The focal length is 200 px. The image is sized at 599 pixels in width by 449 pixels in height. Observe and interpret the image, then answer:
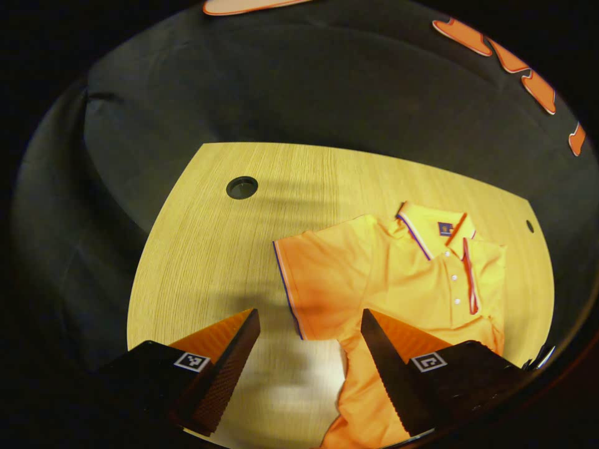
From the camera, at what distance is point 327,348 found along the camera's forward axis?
0.205 metres

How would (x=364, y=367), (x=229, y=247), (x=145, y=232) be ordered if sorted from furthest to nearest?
(x=145, y=232), (x=229, y=247), (x=364, y=367)

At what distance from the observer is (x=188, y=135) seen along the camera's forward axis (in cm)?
36.6

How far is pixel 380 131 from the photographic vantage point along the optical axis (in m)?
0.349

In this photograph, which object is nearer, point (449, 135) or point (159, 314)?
point (159, 314)

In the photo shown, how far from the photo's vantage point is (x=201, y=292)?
0.237 meters

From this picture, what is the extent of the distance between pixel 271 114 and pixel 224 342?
403 millimetres

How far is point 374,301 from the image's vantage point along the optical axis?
0.772ft

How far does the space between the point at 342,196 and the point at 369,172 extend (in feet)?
0.326

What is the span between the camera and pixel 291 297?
0.775ft

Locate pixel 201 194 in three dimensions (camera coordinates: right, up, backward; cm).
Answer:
(-17.7, 6.1, -32.7)

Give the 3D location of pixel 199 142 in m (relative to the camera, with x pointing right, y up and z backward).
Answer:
(-0.237, 0.221, -0.394)

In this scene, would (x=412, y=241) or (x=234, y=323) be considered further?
(x=412, y=241)

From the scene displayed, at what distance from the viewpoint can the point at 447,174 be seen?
40.1cm

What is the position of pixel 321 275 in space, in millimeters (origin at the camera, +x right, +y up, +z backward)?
(28, -77, -255)

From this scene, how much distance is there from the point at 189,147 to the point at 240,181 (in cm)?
21.9

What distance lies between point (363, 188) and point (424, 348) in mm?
322

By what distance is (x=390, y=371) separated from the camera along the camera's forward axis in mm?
70

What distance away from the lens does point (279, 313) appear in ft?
0.754

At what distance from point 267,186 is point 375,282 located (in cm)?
24.8

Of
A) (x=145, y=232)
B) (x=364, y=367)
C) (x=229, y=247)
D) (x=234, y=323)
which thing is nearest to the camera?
(x=234, y=323)

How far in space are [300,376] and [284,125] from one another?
0.482 meters

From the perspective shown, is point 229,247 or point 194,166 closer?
point 229,247
